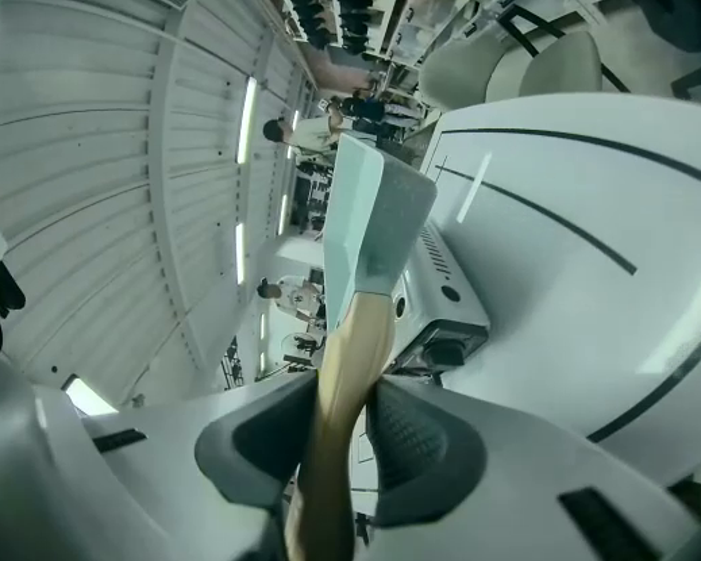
The camera is separated from the surface at (237, 256) by 3.48 meters.
When the surface at (415, 143) and the surface at (187, 266) are compared by distance to the camera, the closer is the surface at (415, 143).
The surface at (210, 358) lies at roughly 3.62 meters from the camera.
Along the camera's viewing axis, the surface at (181, 172) is 1.90 meters out.
Measured from the camera, the surface at (203, 388) is 3.15 meters away.
From the lens, the surface at (226, 344) is about 4.06 meters away.
